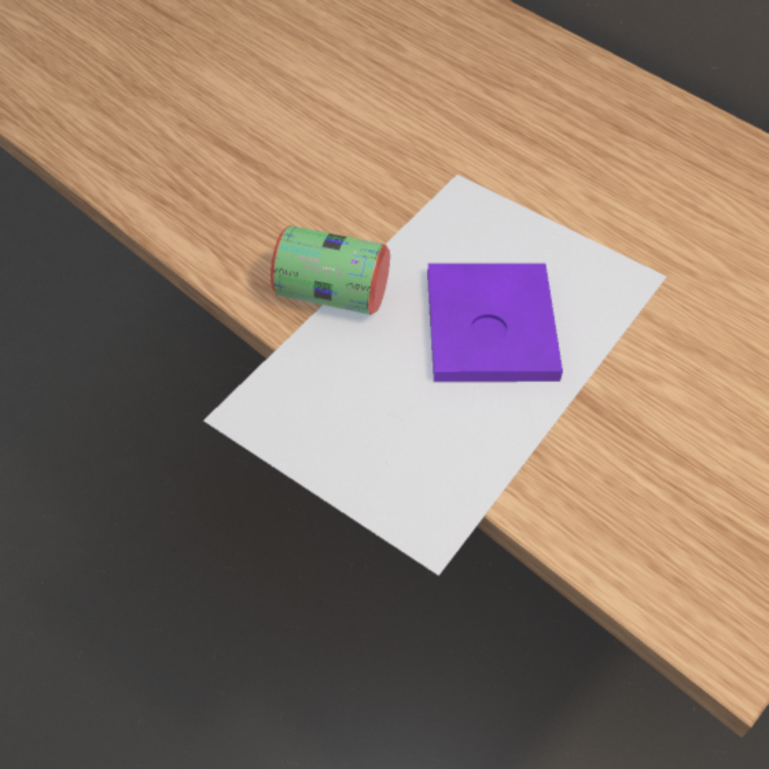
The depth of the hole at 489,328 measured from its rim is 0.5 centimeters.
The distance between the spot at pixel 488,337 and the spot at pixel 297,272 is 20.4 centimeters.
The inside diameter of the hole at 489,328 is 3.8 centimeters.
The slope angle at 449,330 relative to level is 0 deg.
